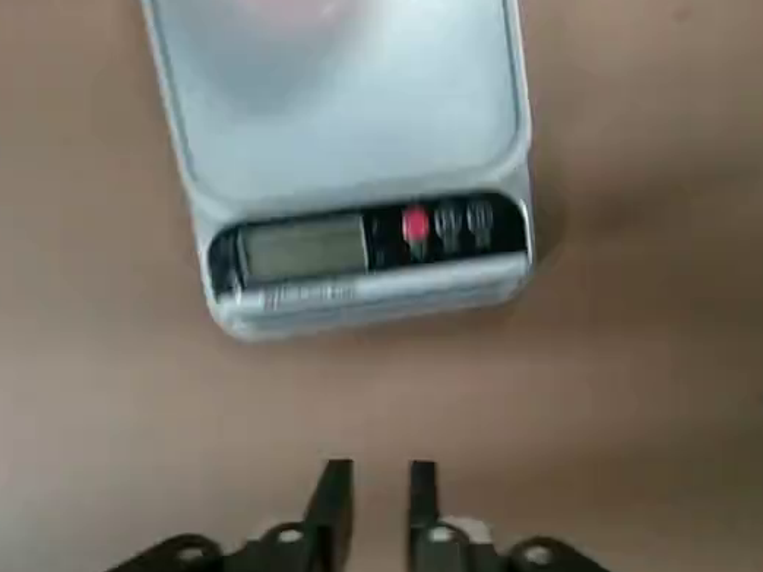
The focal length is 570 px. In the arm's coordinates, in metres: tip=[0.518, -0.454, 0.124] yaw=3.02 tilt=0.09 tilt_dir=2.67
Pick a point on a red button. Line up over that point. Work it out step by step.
Red button: at (415, 226)
Going straight down, the gripper lands at: (378, 366)
Error right in the image ≈ 0.017 m
Error up in the image ≈ 0.071 m
Image right, in the arm's axes = (cos(yaw), sin(yaw)) = (cos(3.02), sin(3.02)) = (-0.993, 0.121)
Image up, in the arm's axes = (-sin(yaw), cos(yaw)) = (-0.121, -0.993)
Move = error right × image right + error up × image up = 0.017 × (-0.993, 0.121) + 0.071 × (-0.121, -0.993) = (-0.025, -0.068) m
New position = tip + move = (0.518, -0.454) + (-0.025, -0.068) = (0.493, -0.522) m
Distance to move = √((-0.025)² + (-0.068)²) = 0.072 m
Lined up already (within 0.02 m)? 0.072 ≥ 0.02, so no
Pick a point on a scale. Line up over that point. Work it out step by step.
Scale: at (344, 87)
Going straight down, the gripper lands at: (378, 366)
Error right in the image ≈ -0.012 m
Error up in the image ≈ 0.126 m
Image right, in the arm's axes = (cos(yaw), sin(yaw)) = (cos(3.02), sin(3.02)) = (-0.993, 0.121)
Image up, in the arm's axes = (-sin(yaw), cos(yaw)) = (-0.121, -0.993)
Move = error right × image right + error up × image up = -0.012 × (-0.993, 0.121) + 0.126 × (-0.121, -0.993) = (-0.003, -0.127) m
New position = tip + move = (0.518, -0.454) + (-0.003, -0.127) = (0.515, -0.581) m
Distance to move = √((-0.003)² + (-0.127)²) = 0.127 m
Lined up already (within 0.02 m)? 0.127 ≥ 0.02, so no
